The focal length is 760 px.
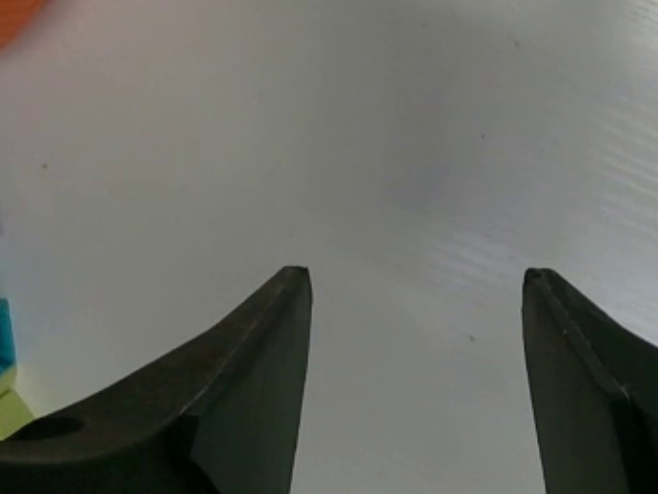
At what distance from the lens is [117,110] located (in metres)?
0.29

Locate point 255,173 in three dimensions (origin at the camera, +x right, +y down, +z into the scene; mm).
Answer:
(-26, -27, 278)

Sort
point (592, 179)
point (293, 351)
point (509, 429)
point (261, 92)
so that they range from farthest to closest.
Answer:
point (509, 429) > point (261, 92) > point (592, 179) > point (293, 351)

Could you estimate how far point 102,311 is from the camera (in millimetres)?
325

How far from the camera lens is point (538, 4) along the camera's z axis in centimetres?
22.3

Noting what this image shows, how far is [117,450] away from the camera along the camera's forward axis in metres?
0.07

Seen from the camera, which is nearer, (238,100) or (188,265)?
(238,100)

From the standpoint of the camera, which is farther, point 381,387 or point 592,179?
point 381,387

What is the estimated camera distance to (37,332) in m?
0.34

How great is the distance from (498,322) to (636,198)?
67mm

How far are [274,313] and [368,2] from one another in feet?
0.50

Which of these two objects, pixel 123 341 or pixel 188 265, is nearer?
pixel 188 265

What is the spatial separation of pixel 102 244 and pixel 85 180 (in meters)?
0.03

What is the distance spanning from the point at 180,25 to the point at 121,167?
0.202 ft

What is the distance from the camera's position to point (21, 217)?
31.9 cm

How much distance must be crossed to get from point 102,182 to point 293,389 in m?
0.20

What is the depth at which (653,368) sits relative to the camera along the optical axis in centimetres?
8.9

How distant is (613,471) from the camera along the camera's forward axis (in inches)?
3.11

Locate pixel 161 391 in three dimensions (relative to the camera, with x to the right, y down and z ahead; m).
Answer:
(-0.019, 0.016, 0.091)

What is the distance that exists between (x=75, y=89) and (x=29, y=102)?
2.2 cm

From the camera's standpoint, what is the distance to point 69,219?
0.31 metres

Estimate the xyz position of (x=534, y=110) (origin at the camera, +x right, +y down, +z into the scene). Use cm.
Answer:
(6.7, -4.4, 23.6)

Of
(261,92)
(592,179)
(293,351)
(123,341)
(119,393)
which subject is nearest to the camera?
(119,393)
